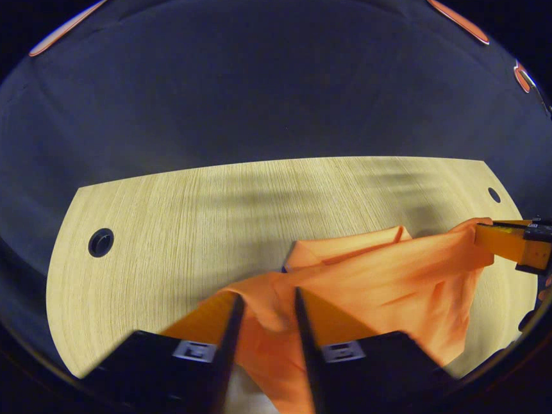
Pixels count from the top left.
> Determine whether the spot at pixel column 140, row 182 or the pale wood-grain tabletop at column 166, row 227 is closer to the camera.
The pale wood-grain tabletop at column 166, row 227, I think.
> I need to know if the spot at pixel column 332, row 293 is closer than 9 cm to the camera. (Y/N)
N
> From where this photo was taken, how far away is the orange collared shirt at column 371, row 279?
It's roughly 21 cm from the lens.
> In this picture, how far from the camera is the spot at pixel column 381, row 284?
21 cm.
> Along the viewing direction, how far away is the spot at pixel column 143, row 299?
That's 21 cm.
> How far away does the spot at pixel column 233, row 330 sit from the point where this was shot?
Looks like 9 cm.
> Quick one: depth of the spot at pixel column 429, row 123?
Maybe 26 cm.
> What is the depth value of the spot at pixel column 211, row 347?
Somewhere near 6 cm.
